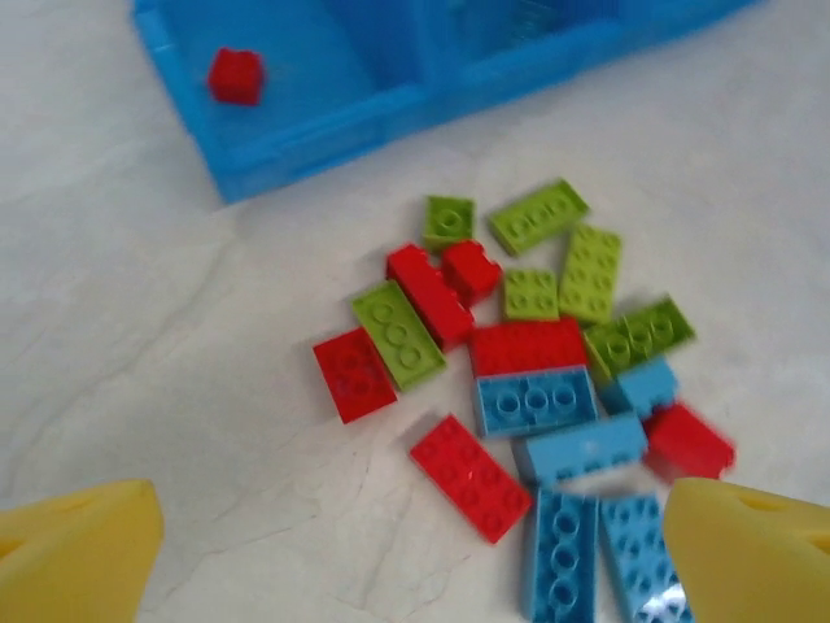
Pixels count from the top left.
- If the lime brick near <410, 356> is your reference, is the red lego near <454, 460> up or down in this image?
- down
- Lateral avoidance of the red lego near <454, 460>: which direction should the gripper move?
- left
